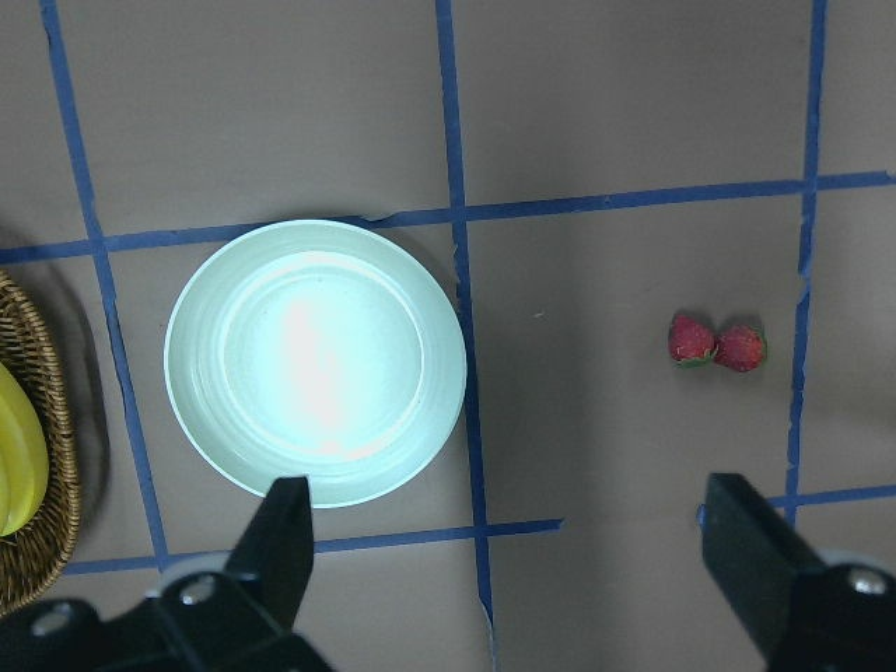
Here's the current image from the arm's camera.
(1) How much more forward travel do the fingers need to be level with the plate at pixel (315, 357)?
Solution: 28.5 centimetres
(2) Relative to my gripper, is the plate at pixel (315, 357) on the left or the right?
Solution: left
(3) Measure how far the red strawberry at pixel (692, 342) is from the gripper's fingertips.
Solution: 31.6 centimetres
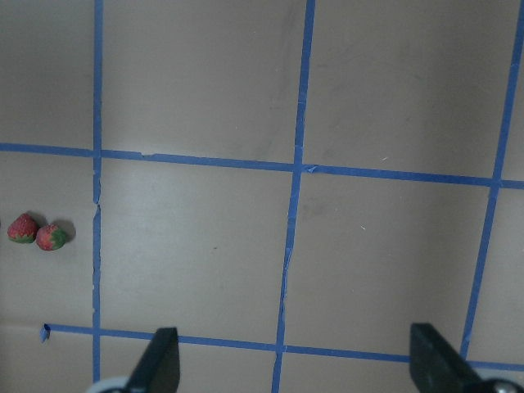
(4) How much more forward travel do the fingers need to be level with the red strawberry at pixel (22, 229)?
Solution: 29.3 centimetres
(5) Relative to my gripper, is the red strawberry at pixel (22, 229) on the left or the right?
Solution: left
